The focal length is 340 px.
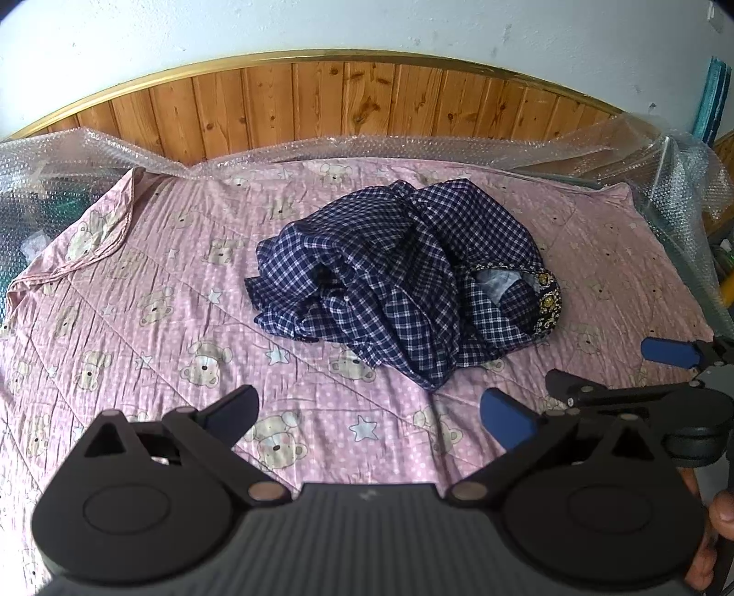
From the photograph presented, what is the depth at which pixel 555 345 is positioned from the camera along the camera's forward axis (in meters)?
0.397

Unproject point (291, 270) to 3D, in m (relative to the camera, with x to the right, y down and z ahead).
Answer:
(-0.080, -0.043, 0.340)

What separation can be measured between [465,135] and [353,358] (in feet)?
1.837

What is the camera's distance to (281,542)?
45mm

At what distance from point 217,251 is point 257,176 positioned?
20.2 cm

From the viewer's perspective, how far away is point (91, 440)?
65 mm

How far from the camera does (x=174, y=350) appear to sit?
0.349 metres

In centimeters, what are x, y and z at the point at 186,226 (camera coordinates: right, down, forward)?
(-29.6, -13.9, 48.2)

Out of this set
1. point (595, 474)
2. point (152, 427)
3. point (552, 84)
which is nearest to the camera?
point (595, 474)

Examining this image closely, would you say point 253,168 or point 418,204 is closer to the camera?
point 418,204

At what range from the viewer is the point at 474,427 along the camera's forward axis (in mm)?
331

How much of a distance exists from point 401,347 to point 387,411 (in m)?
0.070

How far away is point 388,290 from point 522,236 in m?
0.274

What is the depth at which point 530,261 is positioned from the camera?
46.5 centimetres

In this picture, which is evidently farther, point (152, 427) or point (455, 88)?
point (455, 88)

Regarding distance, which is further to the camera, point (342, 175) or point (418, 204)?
point (342, 175)

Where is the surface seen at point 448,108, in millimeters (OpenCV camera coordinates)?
(158, -414, 593)

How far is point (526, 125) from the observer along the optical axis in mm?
641

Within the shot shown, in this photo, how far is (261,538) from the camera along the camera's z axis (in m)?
0.046

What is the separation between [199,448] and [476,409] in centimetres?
32.1

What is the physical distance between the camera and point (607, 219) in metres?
0.588

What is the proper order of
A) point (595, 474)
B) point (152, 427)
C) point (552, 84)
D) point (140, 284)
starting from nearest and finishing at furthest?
1. point (595, 474)
2. point (152, 427)
3. point (140, 284)
4. point (552, 84)

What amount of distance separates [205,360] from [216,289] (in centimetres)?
10.9
